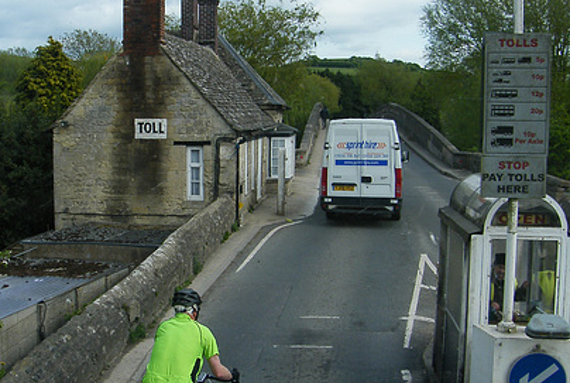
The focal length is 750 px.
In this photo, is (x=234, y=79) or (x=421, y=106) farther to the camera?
(x=421, y=106)

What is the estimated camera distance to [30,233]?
91.1 ft

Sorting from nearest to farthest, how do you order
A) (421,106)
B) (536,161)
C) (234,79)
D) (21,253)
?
1. (536,161)
2. (21,253)
3. (234,79)
4. (421,106)

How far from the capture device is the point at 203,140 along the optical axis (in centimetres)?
2418

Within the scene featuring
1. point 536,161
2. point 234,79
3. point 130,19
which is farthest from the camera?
point 234,79

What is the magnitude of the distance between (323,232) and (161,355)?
56.1 ft

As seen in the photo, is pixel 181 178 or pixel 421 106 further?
pixel 421 106

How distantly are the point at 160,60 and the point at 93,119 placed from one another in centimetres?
304

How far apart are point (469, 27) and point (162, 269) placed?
29.9 m

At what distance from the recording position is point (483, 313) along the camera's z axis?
8.10 meters

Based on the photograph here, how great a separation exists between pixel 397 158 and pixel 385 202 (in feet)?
4.67

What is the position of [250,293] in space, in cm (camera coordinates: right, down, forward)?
(-72, 212, 1552)

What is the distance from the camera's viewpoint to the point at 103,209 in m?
24.8

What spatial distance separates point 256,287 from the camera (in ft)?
52.6

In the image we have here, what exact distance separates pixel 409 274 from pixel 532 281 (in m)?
8.95

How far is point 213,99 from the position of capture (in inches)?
971

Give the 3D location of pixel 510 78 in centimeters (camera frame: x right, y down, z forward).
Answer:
(225, -113, 775)

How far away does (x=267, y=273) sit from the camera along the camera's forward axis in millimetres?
17429

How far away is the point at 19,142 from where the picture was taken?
2761 cm

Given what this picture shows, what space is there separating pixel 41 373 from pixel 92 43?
236ft

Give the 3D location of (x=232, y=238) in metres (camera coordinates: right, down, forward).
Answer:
(-1.56, 1.37, 21.90)

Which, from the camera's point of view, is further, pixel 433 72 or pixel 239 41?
pixel 239 41

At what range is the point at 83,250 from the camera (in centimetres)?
1950
